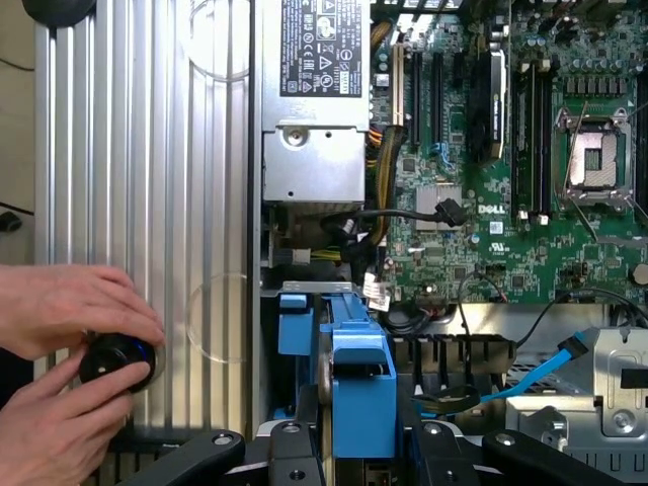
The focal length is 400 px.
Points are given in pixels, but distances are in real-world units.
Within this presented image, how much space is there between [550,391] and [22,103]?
158.2 centimetres

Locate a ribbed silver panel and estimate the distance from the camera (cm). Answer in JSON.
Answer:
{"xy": [153, 182], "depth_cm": 41.9}

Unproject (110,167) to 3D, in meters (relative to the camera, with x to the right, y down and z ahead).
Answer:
(-0.225, -0.085, 0.419)

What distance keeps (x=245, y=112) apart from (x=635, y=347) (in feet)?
1.353

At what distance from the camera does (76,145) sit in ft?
1.371

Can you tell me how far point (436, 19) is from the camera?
0.395 m

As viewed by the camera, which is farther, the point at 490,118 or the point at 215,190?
the point at 215,190

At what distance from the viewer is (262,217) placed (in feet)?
0.836

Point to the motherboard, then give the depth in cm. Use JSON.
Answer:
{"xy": [506, 217], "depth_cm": 39.7}

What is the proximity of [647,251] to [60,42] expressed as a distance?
64.5 centimetres

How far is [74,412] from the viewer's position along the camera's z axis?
12.88 inches

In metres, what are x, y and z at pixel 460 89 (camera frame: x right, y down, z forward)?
(0.136, -0.157, 0.394)

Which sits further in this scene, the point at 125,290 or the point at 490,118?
the point at 125,290

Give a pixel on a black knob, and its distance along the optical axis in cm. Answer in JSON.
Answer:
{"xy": [116, 358], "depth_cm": 36.2}

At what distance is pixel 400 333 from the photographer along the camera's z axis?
1.260 feet

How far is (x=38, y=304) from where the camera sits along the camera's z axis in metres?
0.328

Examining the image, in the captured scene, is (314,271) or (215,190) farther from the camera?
(215,190)

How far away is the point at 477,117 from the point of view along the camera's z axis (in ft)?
1.161

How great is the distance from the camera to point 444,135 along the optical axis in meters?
0.395

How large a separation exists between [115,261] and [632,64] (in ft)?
1.853
